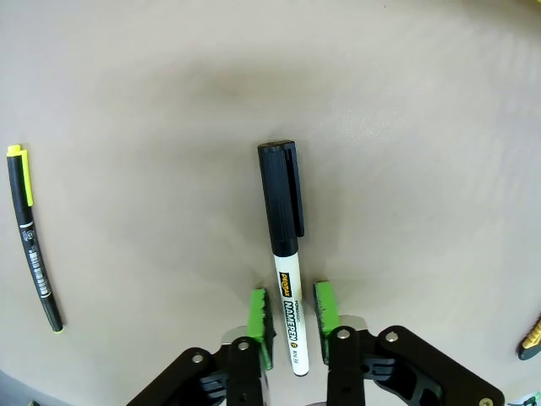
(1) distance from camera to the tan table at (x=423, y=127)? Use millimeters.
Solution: ~126 millimeters
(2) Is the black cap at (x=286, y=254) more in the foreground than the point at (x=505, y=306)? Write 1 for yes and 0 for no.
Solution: 1
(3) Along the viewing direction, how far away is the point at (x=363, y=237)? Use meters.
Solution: ~0.15 meters
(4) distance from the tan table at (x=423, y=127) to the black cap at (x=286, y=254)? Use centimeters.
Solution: ~9 centimeters
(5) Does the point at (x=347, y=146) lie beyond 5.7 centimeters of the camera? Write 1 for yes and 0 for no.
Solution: 1
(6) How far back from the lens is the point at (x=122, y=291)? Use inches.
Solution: ~6 inches
